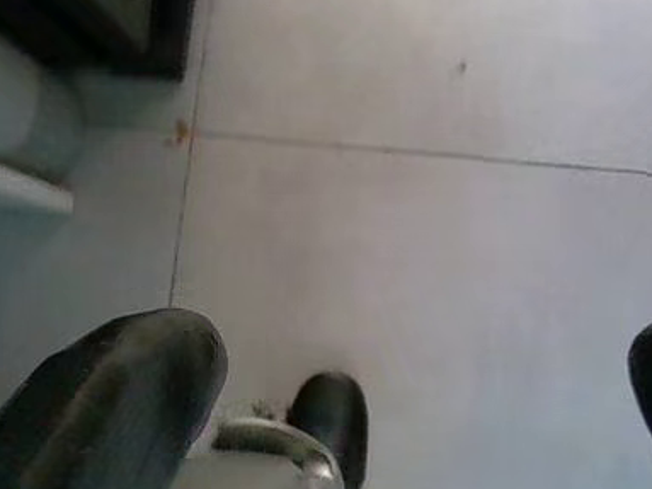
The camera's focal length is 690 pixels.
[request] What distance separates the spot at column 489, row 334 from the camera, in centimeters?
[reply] Approximately 61.4 cm
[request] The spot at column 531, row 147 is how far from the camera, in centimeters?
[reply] Approximately 62.5 cm
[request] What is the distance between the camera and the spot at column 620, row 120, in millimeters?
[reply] Approximately 618 mm
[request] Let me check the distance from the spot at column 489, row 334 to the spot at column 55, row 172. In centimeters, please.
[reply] Approximately 41.9 cm
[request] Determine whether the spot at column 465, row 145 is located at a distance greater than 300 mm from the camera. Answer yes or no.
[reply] Yes
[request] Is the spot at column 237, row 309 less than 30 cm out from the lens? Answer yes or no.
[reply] No
